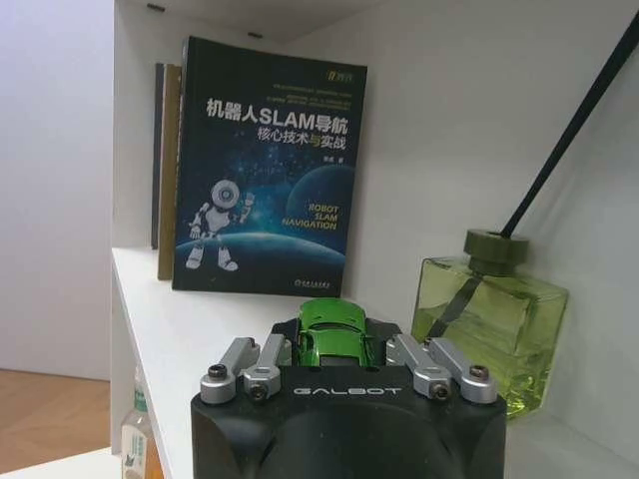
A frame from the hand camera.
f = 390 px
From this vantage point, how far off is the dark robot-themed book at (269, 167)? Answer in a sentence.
In this image, the depth of the dark robot-themed book at (269, 167) is roughly 385 mm.

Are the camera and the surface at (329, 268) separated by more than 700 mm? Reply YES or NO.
NO

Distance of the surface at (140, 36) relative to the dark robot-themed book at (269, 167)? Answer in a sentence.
A string stretched from the dark robot-themed book at (269, 167) to the surface at (140, 36) would measure 247 mm.

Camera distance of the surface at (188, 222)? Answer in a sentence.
From the lens, the surface at (188, 222) is about 385 mm away.

